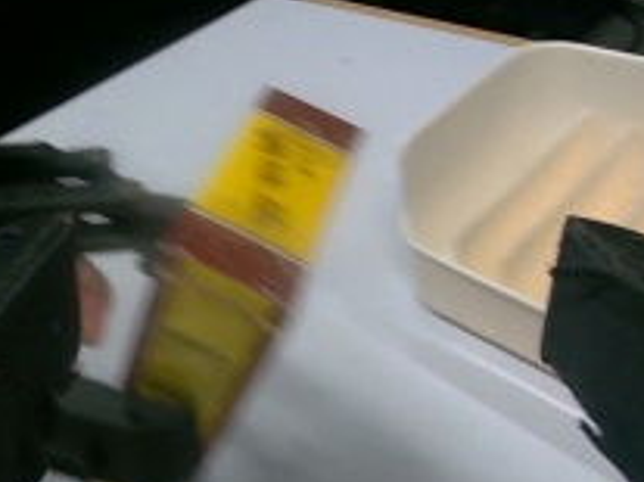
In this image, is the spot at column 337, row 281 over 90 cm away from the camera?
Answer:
no
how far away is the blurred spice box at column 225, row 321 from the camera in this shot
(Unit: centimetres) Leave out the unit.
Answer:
10.9
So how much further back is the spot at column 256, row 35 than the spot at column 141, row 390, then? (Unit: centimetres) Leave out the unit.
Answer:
52.4
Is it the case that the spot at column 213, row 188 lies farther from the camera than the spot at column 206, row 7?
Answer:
no
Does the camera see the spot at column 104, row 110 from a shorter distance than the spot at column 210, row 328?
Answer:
no
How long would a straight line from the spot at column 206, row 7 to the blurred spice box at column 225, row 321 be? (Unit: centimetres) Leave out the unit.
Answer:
143.4
